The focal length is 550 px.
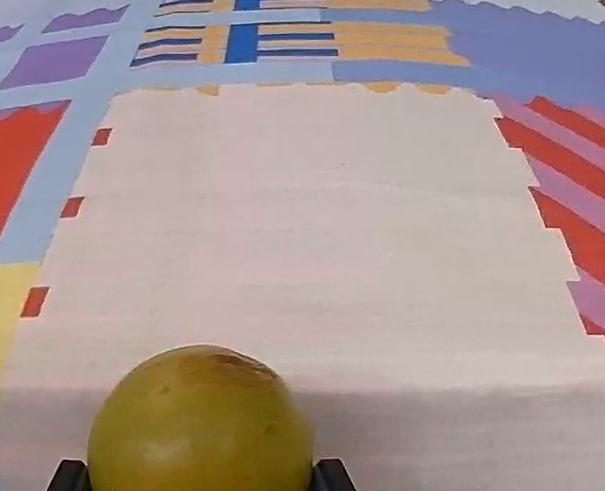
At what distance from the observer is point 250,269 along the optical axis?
7.19 inches

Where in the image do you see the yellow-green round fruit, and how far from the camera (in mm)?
(201, 457), 92 mm

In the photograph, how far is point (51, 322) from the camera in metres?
0.166

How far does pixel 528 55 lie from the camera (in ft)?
1.038

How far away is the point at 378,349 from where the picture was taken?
161 millimetres

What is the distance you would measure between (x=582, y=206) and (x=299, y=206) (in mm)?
120

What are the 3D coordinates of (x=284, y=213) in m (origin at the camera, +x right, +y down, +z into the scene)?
(-0.006, -0.012, 0.203)

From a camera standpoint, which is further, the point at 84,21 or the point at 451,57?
the point at 84,21

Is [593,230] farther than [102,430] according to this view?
Yes

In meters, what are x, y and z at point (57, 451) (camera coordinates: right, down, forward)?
(-0.067, 0.056, 0.134)

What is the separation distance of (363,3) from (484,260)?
9.80 inches

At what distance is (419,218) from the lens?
0.664 ft

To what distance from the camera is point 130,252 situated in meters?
0.189

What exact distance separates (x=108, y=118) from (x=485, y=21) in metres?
0.261

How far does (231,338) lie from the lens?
0.535 ft

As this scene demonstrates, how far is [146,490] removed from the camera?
0.298ft

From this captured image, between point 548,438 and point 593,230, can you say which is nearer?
point 548,438

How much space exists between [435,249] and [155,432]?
0.414ft
